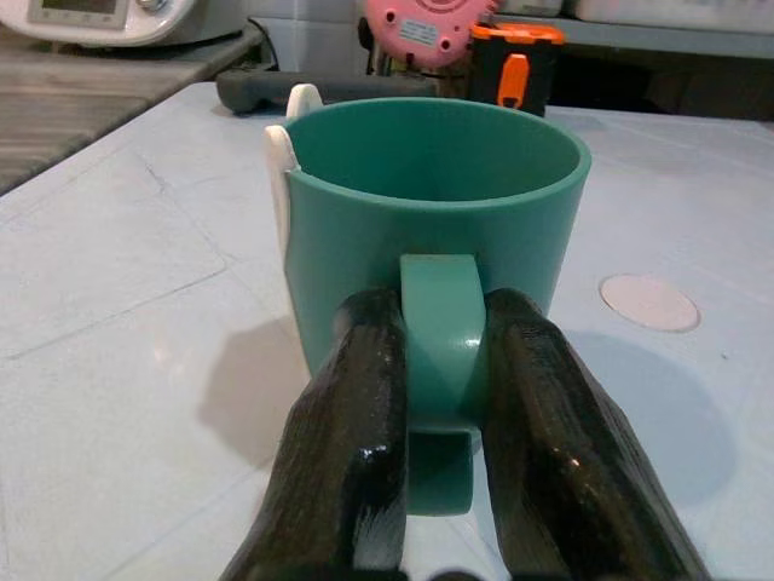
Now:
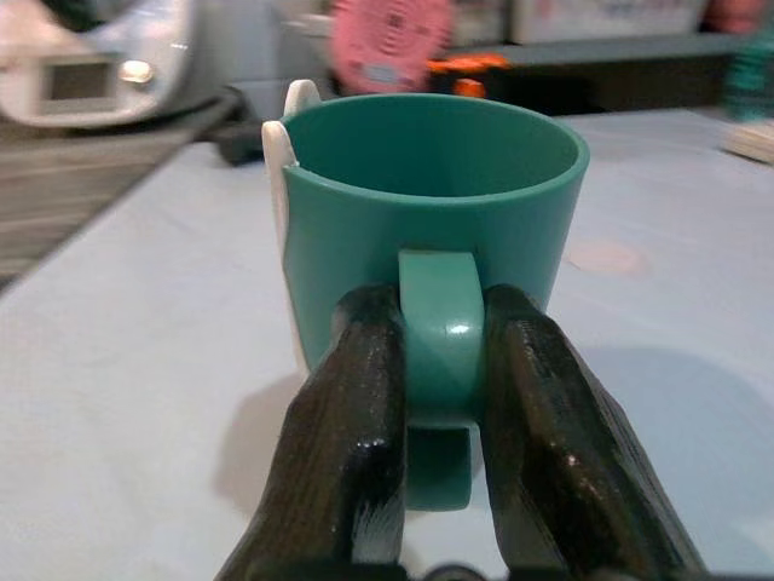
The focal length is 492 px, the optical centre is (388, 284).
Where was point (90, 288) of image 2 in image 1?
[39, 246]
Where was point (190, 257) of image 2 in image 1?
[164, 222]
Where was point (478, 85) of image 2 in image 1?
[523, 59]
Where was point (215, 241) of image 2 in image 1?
[198, 206]
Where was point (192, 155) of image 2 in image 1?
[198, 96]
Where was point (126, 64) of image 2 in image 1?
out of view
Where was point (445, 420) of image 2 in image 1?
on the gripper
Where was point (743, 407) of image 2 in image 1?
out of view
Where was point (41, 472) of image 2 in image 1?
out of view
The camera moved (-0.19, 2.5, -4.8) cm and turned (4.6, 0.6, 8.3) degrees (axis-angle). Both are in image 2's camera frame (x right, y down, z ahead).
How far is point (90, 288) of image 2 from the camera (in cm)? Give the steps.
In image 1: (39, 246)
Lens distortion: small
Without the rotation = (39, 246) rotated by (-4.6, -0.6, -8.3) degrees = (32, 337)
Parallax in x = 32 - 90 = -58 px
Pixels from centre = 32 - 388 = -356 px
Depth = (focal length * move right - pixels from centre * move ahead) / parallax = (492 * (-0.19) - (-356) * (-4.8)) / (-58) = (-93.48 - 1708.8) / (-58) = -1802.28 / (-58) = 31.1 cm
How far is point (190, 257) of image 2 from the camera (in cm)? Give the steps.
In image 1: (164, 222)
Lens distortion: small
Without the rotation = (164, 222) rotated by (-4.6, -0.6, -8.3) degrees = (155, 295)
Parallax in y = 295 - 257 = 38 px
Pixels from centre = 295 - 284 = 11 px
Depth = (focal length * move down - pixels from centre * move ahead) / parallax = (492 * 2.5 - 11 * (-4.8)) / 38 = (1230 - (-52.8)) / 38 = 1282.8 / 38 = 33.8 cm
